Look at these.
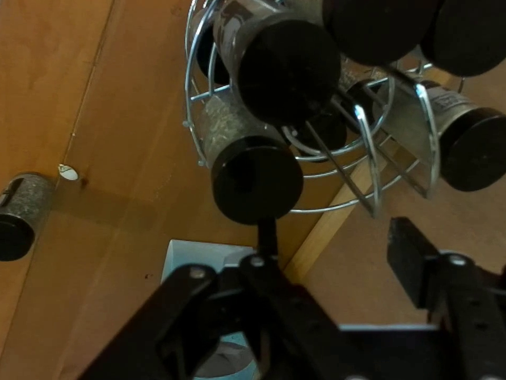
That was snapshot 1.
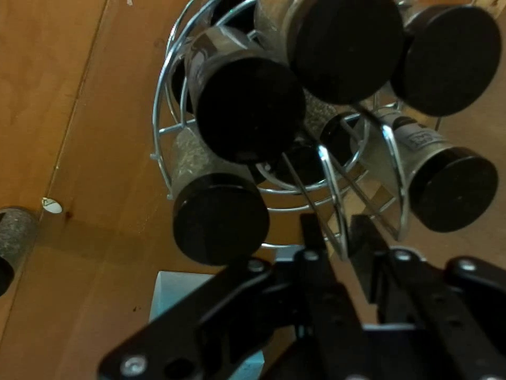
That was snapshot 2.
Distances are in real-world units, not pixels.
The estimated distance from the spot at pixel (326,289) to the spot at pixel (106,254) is 38 cm.
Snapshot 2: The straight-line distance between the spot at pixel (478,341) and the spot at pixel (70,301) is 46 cm.
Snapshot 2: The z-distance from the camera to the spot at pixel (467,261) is 12 cm.
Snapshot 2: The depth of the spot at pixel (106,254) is 43 cm.
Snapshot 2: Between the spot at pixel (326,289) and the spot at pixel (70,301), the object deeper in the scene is the spot at pixel (70,301).
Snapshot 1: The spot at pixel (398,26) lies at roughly 15 cm from the camera.
